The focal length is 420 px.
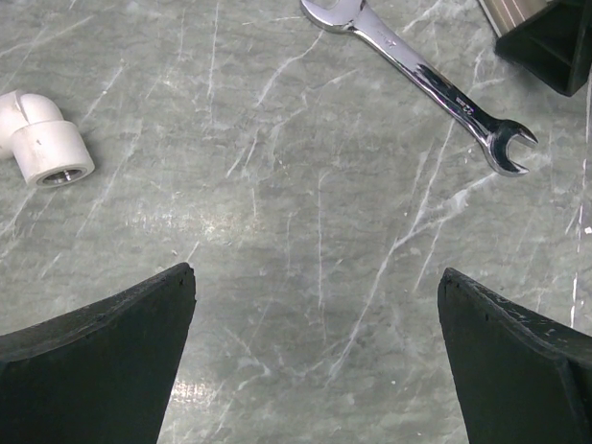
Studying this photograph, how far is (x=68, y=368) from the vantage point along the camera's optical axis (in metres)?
0.082

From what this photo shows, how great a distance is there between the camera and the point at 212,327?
0.951 ft

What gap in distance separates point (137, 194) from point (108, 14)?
12.6cm

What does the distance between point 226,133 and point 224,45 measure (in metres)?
0.065

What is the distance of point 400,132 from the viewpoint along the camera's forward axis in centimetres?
31.4

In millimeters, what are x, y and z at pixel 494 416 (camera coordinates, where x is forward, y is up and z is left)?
(93, -46, -47)

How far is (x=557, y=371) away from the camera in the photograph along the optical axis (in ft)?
0.218

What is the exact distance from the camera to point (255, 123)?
30.3 centimetres

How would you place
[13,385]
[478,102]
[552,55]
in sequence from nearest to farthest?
1. [13,385]
2. [552,55]
3. [478,102]

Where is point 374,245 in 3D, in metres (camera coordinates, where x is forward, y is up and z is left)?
(0.306, -0.018, -0.059)

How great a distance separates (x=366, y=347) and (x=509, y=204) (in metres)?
0.163

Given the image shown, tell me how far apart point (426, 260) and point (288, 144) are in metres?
0.136

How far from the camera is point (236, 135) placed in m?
0.300

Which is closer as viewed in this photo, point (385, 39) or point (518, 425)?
point (518, 425)

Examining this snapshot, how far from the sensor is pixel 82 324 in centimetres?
9.4

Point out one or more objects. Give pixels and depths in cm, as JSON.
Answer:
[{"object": "white pipe elbow", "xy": [28, 138], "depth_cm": 25.1}]

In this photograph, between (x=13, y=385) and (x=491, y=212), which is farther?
(x=491, y=212)

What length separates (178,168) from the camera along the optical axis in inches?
11.60
